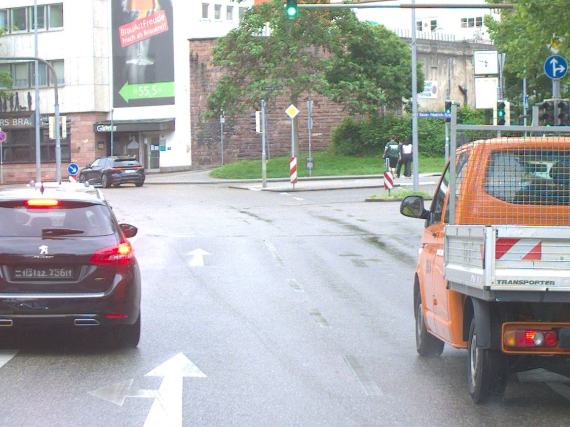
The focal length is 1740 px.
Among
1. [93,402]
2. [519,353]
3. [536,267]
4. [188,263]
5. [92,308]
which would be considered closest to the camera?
[536,267]

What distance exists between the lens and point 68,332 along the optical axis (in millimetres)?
14431

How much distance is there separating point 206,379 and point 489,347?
2.26 meters

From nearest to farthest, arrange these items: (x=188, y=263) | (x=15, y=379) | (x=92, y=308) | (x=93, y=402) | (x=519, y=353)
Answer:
(x=519, y=353) → (x=93, y=402) → (x=15, y=379) → (x=92, y=308) → (x=188, y=263)

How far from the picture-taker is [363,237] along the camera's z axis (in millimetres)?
39627

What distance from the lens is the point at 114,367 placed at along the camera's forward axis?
14.4 meters

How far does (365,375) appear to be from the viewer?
14.0 meters

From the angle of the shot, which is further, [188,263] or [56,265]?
[188,263]

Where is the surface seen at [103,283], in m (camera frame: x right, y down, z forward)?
(-1.52, 0.58, 14.54)

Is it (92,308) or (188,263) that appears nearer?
(92,308)

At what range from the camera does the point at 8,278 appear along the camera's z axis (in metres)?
14.4

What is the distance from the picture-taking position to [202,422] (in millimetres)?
11215

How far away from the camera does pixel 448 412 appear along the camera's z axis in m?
12.0

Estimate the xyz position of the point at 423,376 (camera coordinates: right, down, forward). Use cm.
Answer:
(113, 132, 1415)

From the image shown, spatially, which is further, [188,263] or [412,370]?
[188,263]

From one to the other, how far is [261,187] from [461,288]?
57.5 m

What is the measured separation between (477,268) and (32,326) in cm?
392

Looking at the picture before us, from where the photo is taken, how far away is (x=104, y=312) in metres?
14.4

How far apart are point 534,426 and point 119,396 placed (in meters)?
3.14

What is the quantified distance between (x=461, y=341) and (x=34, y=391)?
3442mm

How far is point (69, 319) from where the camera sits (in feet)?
47.1

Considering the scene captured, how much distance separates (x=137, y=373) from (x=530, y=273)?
449 cm

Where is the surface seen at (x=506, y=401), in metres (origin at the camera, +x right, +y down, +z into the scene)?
(1.46, 1.23, 11.42)
